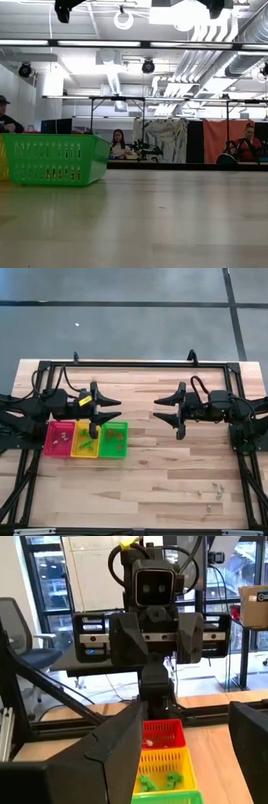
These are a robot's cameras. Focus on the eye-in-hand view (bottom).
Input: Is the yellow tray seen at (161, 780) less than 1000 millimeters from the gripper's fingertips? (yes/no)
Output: yes
